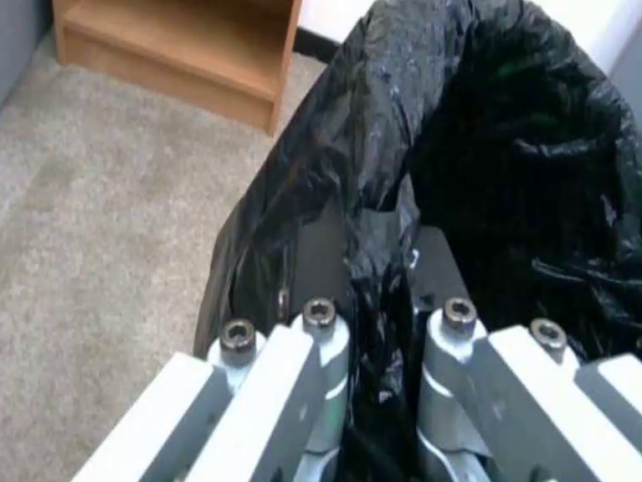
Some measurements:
Depth-wise, which is further back, the point at <301, 142> or the point at <187, 133>? Answer: point at <187, 133>
How far from the camera would you say the point at <245, 152> is (centimeters)? Answer: 73.6
Find the distance between the point at <593, 211> and the camera. In centimeters, please. Answer: 21.2
How far back from the lens is the point at <446, 266> (centimeters)? Answer: 9.4
Could you figure out which of the point at <454, 55> and the point at <168, 175> is farther away? Answer: point at <168, 175>
For the log: distance between the point at <593, 211> and the point at <245, 152> (centimeters)? Answer: 60.3
Tell me the distance between the point at <301, 142> and the point at <446, 266>. In centimeters, please. Answer: 4.7
